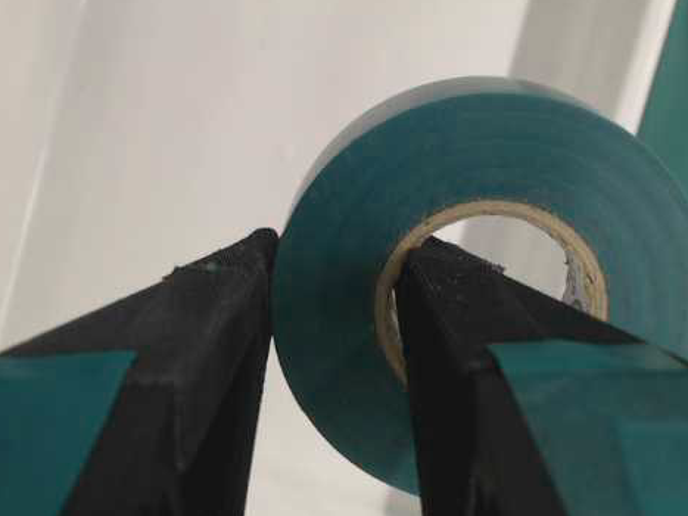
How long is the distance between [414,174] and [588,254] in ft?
0.10

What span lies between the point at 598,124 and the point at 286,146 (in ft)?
0.72

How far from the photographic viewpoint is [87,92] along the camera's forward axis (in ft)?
1.12

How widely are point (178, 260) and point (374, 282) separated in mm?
214

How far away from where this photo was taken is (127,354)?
9.9 centimetres

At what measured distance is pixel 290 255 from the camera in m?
0.15

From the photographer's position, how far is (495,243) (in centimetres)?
34.8

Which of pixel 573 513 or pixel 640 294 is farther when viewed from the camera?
pixel 640 294

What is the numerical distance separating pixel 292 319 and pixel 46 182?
0.23 m

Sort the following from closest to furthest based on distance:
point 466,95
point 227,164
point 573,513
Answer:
1. point 573,513
2. point 466,95
3. point 227,164

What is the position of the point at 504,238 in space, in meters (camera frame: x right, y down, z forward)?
(0.059, -0.007, 0.347)

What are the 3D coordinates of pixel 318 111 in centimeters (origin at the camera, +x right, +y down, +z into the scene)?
(-0.9, -5.4, 34.5)

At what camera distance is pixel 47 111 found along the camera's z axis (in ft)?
1.12

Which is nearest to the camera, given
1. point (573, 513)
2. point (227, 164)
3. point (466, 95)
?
point (573, 513)

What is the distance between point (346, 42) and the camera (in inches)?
13.46

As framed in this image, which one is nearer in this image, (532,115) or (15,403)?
(15,403)

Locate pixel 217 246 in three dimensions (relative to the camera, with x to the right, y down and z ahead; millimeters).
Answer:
(-47, -4, 349)

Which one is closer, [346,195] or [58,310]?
[346,195]

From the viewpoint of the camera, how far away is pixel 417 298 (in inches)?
5.06

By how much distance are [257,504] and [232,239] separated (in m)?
0.10

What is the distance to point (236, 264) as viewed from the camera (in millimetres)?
136

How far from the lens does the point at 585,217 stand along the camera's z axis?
0.461 feet

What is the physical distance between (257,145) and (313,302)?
0.20 meters
